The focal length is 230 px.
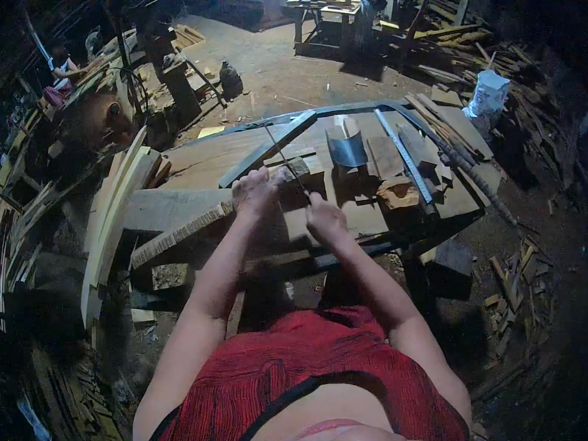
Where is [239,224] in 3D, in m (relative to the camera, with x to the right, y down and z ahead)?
(-0.098, 0.007, 0.400)

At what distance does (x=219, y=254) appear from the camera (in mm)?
359

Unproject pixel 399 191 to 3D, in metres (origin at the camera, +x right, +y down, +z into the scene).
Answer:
(0.264, -0.073, 0.520)

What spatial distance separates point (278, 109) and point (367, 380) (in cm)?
180.0

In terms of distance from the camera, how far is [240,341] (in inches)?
9.81

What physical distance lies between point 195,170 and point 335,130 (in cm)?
43.5

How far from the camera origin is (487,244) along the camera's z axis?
1.075 metres

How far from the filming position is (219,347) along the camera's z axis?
0.233 meters

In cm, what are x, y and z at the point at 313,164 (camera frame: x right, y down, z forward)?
(4.9, -14.3, 56.8)

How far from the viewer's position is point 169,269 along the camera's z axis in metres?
1.267

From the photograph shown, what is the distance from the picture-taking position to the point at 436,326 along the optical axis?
958 millimetres

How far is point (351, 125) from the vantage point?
63.1cm

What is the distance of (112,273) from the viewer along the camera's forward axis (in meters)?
0.508

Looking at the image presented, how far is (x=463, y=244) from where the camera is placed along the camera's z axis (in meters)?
1.023
